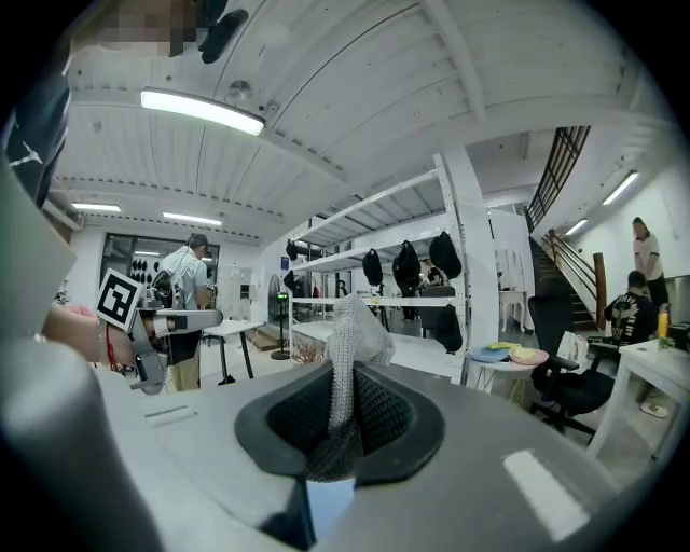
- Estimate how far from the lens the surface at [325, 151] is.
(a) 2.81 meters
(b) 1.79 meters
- (b)
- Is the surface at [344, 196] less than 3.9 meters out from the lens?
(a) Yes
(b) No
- (a)
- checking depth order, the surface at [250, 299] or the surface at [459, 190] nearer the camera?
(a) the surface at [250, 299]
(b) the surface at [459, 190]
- (b)
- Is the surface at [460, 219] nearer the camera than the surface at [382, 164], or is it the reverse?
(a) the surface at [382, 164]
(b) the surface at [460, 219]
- (b)
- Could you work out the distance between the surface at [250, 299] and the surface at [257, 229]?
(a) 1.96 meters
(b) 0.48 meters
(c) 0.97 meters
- (a)
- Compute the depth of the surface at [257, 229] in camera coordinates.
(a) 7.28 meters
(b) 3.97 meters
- (b)
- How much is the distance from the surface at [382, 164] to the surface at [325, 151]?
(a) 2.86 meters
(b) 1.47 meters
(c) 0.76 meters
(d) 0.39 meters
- (c)
